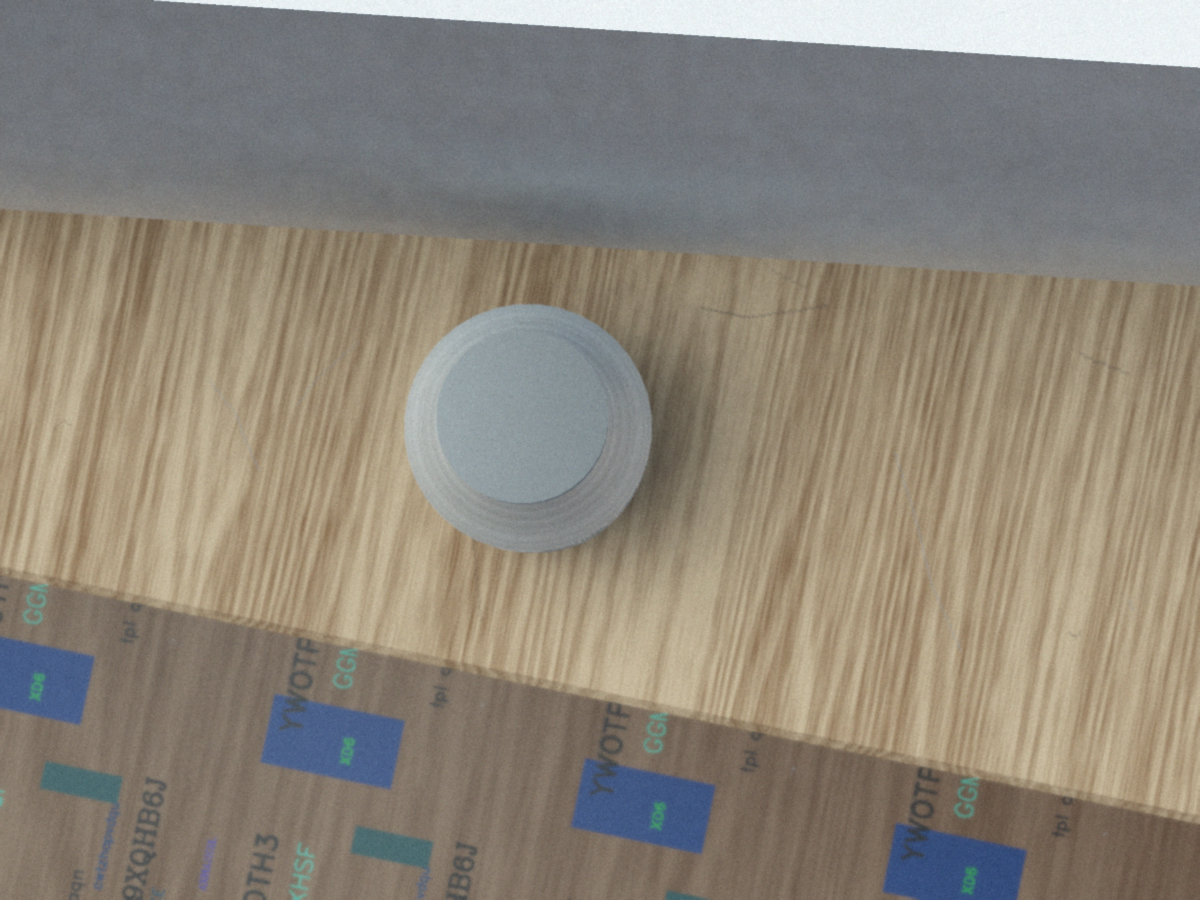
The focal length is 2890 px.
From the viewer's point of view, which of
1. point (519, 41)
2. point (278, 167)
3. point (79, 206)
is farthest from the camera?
point (79, 206)

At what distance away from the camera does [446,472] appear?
0.526m

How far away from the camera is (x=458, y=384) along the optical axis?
0.503m

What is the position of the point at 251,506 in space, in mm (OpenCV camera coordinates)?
(-76, 12, 631)

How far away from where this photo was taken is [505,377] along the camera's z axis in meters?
0.503

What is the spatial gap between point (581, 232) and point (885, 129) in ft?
0.566

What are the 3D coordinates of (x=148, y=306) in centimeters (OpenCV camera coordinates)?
(-9.9, -3.1, 63.3)

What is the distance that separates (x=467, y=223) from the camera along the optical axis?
0.603 m

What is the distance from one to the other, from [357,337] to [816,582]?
4.48 inches

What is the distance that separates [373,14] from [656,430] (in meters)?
0.268

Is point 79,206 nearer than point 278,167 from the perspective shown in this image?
No

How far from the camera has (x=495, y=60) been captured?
0.401m

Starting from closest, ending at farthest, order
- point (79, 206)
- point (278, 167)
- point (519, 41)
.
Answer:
point (519, 41), point (278, 167), point (79, 206)

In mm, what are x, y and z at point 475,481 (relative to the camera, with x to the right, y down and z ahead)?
(-22, 5, 502)

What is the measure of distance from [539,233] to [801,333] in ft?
0.208

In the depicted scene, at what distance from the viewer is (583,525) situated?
0.536 metres

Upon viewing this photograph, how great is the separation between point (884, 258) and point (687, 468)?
0.206 ft

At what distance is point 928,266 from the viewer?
0.629 m

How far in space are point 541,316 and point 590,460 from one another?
0.044m

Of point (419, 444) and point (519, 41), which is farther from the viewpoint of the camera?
point (419, 444)

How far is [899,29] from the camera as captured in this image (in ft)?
1.221

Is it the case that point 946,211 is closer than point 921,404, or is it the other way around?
point 946,211

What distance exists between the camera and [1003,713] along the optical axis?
2.065 ft
